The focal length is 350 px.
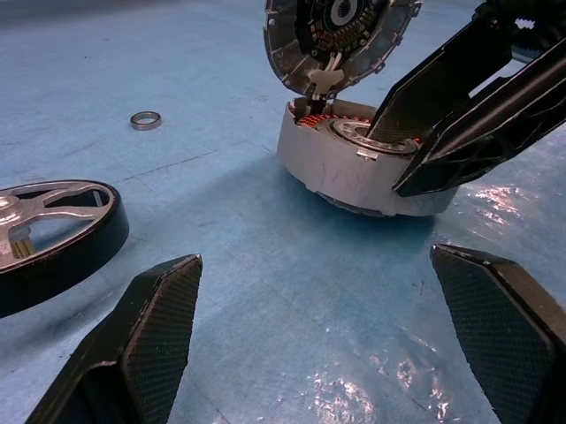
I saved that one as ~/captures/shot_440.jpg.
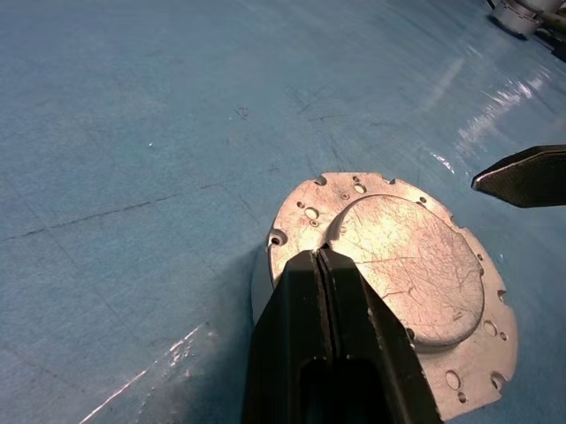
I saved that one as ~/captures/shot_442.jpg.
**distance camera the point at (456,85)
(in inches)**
14.9 inches

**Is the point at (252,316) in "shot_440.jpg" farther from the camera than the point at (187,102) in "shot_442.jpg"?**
nope

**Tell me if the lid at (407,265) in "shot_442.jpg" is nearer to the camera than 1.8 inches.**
nope

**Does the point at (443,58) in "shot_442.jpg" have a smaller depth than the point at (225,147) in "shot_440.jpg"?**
nope

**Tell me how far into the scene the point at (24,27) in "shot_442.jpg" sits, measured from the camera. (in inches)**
7.7 inches

